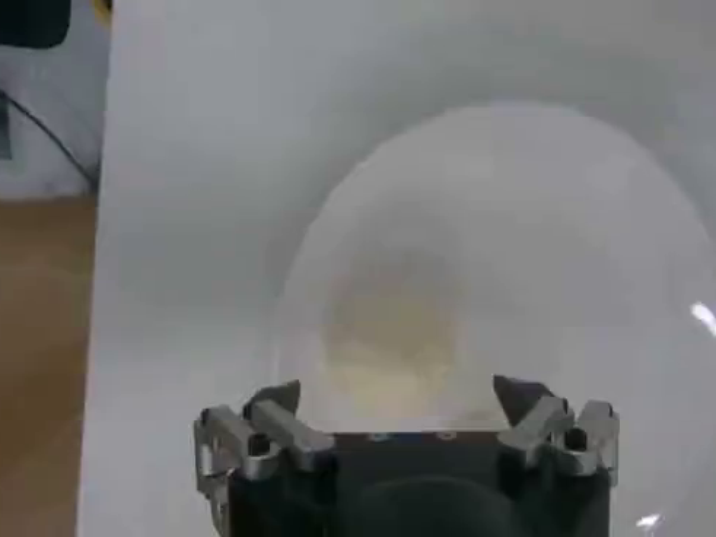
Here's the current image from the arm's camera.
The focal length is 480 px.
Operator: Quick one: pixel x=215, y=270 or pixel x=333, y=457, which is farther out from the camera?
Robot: pixel x=215, y=270
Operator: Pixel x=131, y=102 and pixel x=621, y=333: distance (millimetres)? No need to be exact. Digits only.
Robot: 348
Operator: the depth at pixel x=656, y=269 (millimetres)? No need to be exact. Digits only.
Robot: 319
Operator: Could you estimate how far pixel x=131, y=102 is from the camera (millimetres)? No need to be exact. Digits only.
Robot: 284
